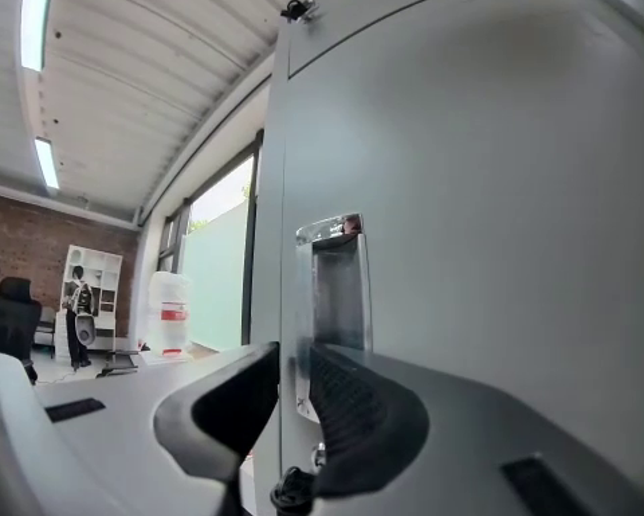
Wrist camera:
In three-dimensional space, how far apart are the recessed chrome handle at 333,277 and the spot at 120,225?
453.6 cm.
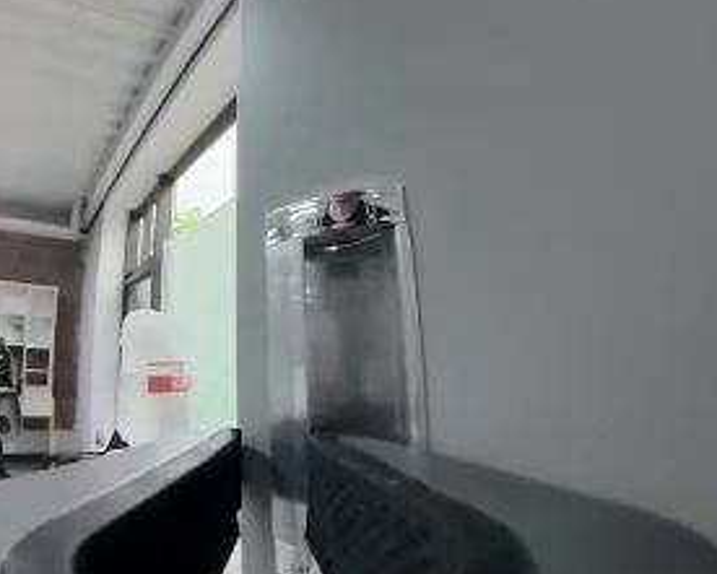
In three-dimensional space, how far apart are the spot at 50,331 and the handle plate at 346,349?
441.1 cm.
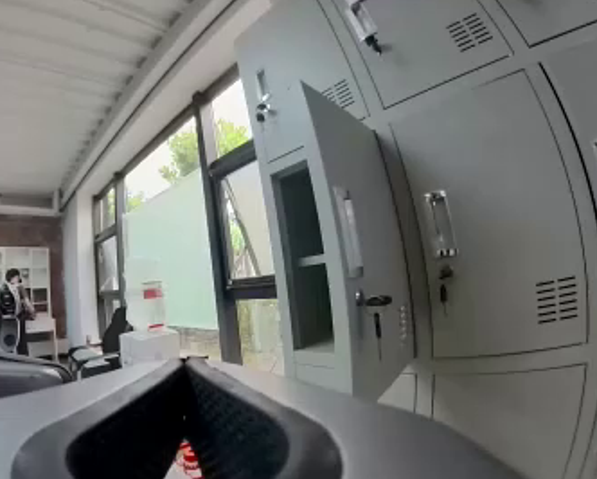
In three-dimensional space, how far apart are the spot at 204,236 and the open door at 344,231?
173.8 cm.
